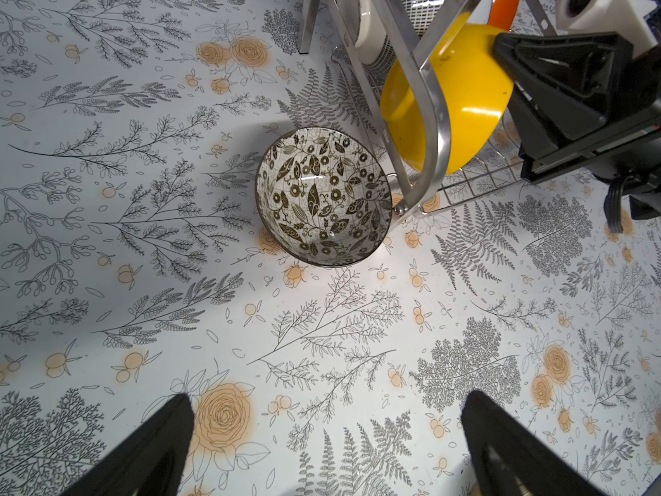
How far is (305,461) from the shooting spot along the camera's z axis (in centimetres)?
22.6

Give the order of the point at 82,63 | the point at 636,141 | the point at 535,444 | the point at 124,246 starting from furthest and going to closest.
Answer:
the point at 82,63 → the point at 124,246 → the point at 636,141 → the point at 535,444

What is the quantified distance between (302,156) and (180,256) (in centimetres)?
13.4

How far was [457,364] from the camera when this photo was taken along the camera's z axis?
292mm

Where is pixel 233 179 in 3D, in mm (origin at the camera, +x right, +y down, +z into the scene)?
(-94, -62, 267)

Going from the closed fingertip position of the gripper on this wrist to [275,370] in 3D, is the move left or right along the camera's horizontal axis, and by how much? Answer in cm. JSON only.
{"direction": "left", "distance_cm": 4.5}

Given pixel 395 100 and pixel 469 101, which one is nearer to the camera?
pixel 469 101

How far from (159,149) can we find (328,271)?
0.189m

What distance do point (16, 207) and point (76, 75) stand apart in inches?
4.85

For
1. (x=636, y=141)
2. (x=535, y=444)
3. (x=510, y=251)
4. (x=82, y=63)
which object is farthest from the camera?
(x=510, y=251)

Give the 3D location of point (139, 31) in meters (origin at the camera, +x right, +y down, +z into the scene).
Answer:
(-0.193, -0.204, 0.274)

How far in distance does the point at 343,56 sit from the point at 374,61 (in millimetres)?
120

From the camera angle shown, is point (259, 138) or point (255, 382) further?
point (259, 138)

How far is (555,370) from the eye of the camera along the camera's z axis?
33.1cm

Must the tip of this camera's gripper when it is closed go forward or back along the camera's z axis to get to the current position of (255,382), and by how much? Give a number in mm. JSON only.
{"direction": "forward", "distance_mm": 133}

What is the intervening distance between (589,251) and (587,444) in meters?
0.235

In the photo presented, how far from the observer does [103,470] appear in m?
0.065

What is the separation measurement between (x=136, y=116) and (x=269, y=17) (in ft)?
0.646

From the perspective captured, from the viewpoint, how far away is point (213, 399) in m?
0.216

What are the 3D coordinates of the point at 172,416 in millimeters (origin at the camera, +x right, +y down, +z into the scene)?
(-50, 49, 86)

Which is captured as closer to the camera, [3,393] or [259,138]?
[3,393]

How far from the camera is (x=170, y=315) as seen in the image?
222 millimetres

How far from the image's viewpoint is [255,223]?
0.263 m

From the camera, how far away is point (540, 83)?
0.582ft

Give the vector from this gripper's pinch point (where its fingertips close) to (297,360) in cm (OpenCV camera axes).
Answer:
(-2.7, 4.2, 14.8)

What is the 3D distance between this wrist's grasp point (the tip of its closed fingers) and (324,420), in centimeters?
16.7

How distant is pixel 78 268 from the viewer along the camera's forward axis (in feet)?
0.689
